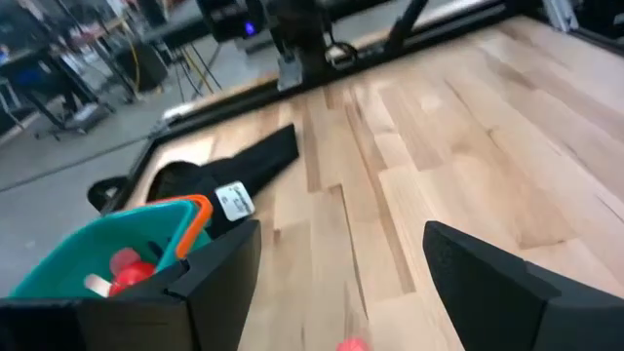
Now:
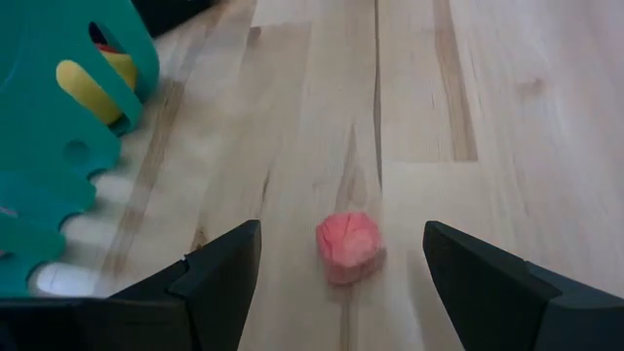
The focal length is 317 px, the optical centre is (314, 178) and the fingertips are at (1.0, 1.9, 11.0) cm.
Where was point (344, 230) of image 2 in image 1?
[349, 348]
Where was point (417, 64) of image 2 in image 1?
[373, 236]
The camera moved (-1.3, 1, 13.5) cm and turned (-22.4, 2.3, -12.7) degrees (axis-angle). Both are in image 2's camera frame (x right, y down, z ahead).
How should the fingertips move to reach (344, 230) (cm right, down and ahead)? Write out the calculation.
Same point in image 1: (349, 348)
Lens distortion: small
Without the rotation = (349, 348) rotated by (22.4, -2.3, 12.7) degrees = (312, 213)
Parallax in x = 312 - 344 = -32 px
Pixels from centre = 312 - 314 = -2 px
Depth = (focal length * move right - pixels from centre * move ahead) / parallax = (317 * (-1.3) - (-2) * 13.5) / (-32) = (-412.1 - (-27)) / (-32) = -385.1 / (-32) = 12.0 cm
Right of the camera = (x - centre x) * depth / focal length = (344 - 314) * 12.0 / 317 = 1.1 cm
Down from the camera = (y - centre y) * depth / focal length = (230 - 178) * 12.0 / 317 = 2.0 cm
From the fingertips = (right, down, depth) - fingertips = (1.1, 2.0, 12.0) - (1.0, 1.9, 11.0) = (0.1, 0.1, 1.0) cm
Between the fingers? maybe
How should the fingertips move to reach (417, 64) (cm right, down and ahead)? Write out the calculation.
Same point in image 1: (373, 236)
Lens distortion: small
Without the rotation = (373, 236) rotated by (22.4, -2.3, 12.7) degrees = (360, 122)
Parallax in y = 122 - 64 = 58 px
Pixels from centre = 122 - 178 = -56 px
Depth = (focal length * move down - pixels from centre * move ahead) / parallax = (317 * 1 - (-56) * 13.5) / 58 = (317 - (-756)) / 58 = 1073 / 58 = 18.5 cm
Right of the camera = (x - centre x) * depth / focal length = (417 - 314) * 18.5 / 317 = 6.0 cm
Down from the camera = (y - centre y) * depth / focal length = (64 - 178) * 18.5 / 317 = -6.7 cm
From the fingertips = (right, down, depth) - fingertips = (6.0, -6.7, 18.5) - (1.0, 1.9, 11.0) = (5.0, -8.6, 7.5) cm
Between the fingers? no
